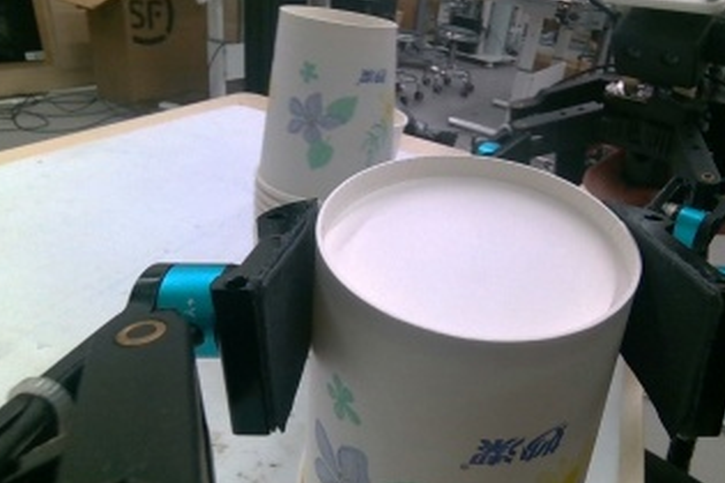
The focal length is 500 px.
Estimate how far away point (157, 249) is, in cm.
34.2
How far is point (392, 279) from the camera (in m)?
0.074
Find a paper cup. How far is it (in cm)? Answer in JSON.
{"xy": [327, 139], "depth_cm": 22.3}
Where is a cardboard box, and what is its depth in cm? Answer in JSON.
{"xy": [148, 19], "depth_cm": 221.1}
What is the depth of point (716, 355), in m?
0.072
